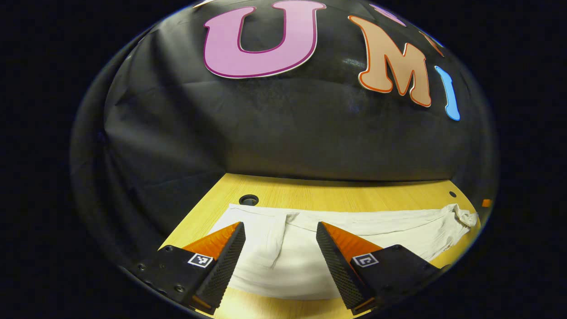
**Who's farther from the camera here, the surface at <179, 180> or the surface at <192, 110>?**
the surface at <179, 180>

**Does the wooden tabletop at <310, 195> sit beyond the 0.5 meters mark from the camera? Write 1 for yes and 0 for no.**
0

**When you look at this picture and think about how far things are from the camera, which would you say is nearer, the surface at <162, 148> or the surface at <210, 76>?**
the surface at <210, 76>

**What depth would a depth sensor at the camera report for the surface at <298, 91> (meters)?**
~0.284 meters

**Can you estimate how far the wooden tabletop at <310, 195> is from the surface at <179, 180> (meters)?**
~0.450 meters

